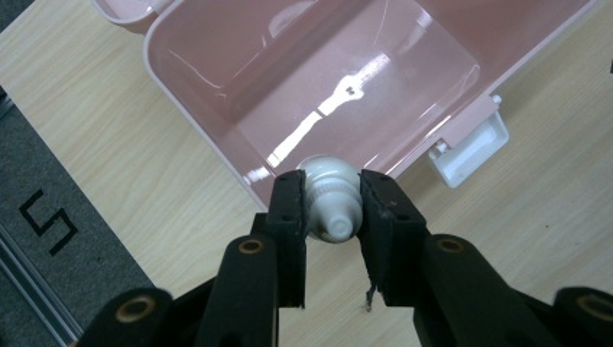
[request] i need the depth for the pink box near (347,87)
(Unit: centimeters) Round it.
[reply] approximately 29 cm
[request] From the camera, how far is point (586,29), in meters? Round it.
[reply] approximately 0.27 m
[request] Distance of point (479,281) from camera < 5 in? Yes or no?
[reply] yes
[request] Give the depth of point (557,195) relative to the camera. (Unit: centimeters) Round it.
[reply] approximately 27 cm
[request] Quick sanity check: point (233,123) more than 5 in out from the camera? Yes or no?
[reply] yes
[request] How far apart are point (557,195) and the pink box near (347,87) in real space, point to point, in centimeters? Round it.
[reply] approximately 21 cm
